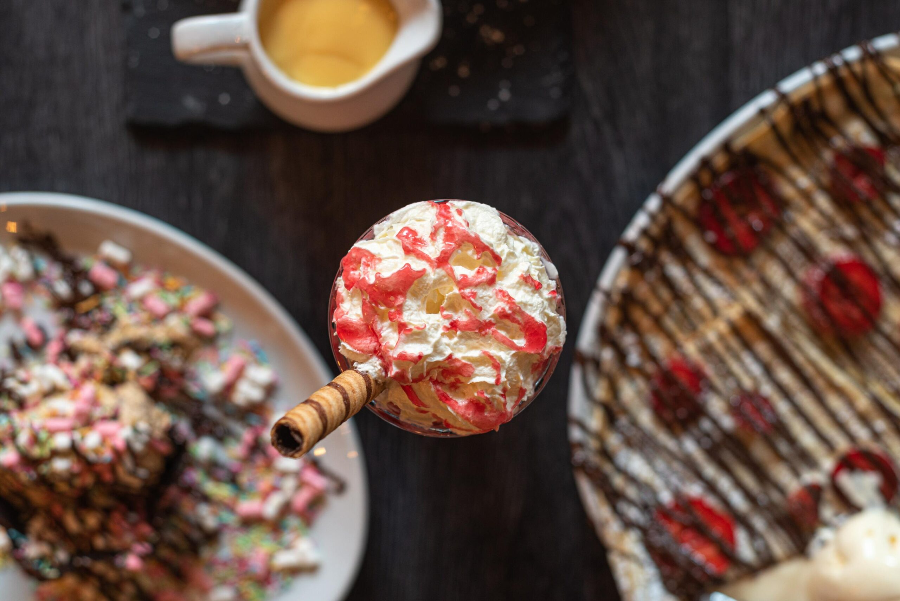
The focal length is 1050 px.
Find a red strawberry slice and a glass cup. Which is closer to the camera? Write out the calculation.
Red strawberry slice: at (736, 211), depth ≈ 49.2 cm
Glass cup: at (386, 409), depth ≈ 37.5 cm
Compare the depths: 37.5 < 49.2
Answer: glass cup
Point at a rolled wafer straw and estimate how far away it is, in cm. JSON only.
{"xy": [323, 412], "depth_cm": 30.9}
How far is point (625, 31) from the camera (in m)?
0.51
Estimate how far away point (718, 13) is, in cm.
51.2
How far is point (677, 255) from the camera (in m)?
0.49
